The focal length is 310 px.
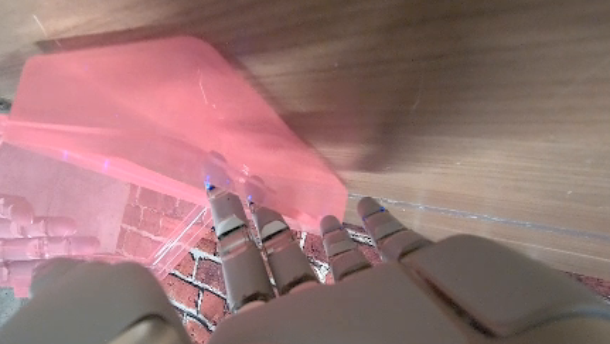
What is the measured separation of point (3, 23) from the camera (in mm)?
131

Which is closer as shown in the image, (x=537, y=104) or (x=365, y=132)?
(x=537, y=104)

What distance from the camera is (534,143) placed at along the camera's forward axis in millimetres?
128

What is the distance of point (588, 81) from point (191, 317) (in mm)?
802

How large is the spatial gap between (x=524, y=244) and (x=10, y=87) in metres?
0.482

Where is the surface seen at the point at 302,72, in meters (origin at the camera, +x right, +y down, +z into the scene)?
(-0.002, -0.031, 0.115)

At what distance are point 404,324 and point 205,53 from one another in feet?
0.327

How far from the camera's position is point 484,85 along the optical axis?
10.0cm

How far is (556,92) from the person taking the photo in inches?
3.82

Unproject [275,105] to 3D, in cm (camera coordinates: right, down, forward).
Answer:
(-1.4, -2.6, 14.1)

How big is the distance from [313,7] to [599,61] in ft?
0.212

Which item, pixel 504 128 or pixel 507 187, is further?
pixel 507 187

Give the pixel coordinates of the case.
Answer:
[142, 115]

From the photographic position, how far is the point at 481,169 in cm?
16.4

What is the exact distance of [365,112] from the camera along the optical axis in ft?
0.437

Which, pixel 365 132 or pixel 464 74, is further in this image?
pixel 365 132

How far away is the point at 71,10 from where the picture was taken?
0.109m

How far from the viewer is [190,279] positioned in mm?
753
